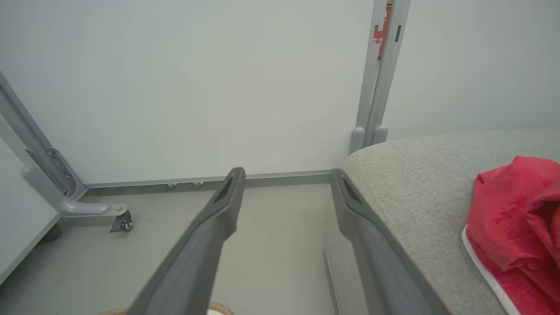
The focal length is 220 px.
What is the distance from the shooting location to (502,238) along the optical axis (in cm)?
16.7

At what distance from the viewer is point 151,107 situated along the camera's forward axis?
23.86 inches

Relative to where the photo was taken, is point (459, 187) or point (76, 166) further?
point (76, 166)

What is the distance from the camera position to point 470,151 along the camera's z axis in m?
0.331

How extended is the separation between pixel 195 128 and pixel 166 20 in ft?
0.937

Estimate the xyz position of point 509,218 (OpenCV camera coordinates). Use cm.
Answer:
(19.3, 5.4, 17.0)

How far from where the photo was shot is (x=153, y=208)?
29.45 inches

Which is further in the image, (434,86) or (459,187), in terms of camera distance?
(434,86)

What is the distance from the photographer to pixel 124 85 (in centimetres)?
56.6

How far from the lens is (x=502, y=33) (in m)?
0.513

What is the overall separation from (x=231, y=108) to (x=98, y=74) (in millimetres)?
354

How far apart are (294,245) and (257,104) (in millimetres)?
417

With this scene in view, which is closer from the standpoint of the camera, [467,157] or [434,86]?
[467,157]

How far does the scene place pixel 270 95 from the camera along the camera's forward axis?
1.982ft

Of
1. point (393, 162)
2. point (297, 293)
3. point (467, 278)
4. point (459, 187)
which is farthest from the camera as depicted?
point (297, 293)

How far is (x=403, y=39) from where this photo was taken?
0.531 m

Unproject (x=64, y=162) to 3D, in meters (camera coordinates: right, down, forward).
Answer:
(-0.740, 0.029, 0.697)

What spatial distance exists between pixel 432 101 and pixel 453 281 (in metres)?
0.600

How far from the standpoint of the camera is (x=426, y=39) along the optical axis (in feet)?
1.743

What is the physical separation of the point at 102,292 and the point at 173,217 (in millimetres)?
259

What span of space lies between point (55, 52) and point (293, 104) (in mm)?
628

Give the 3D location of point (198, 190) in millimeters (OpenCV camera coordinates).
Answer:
(-311, 135, 809)

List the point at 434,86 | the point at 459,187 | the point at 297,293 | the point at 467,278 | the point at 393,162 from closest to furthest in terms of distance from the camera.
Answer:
the point at 467,278
the point at 459,187
the point at 393,162
the point at 297,293
the point at 434,86
